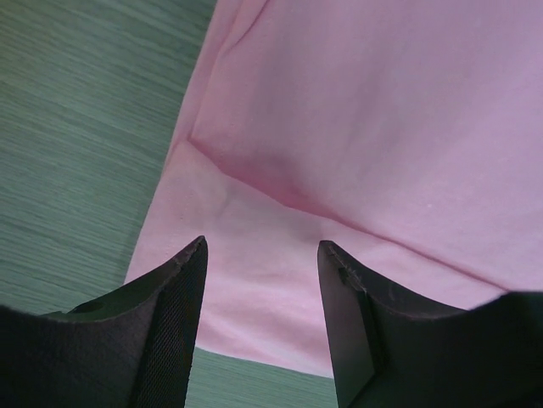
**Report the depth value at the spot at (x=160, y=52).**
0.131m

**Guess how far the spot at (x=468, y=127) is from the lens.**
0.147m

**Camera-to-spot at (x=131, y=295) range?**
0.085m

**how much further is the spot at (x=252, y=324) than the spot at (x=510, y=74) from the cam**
0.062m

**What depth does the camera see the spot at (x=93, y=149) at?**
0.148m

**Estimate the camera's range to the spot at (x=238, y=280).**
0.183m

